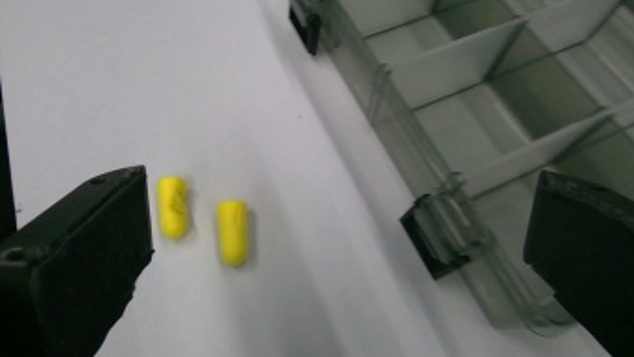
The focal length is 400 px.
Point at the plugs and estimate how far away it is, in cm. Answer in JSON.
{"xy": [174, 206], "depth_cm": 16.1}
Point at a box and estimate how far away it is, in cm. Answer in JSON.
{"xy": [498, 87], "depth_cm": 18.6}
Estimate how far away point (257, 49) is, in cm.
21.0
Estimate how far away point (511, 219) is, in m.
0.165
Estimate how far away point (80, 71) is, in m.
0.206
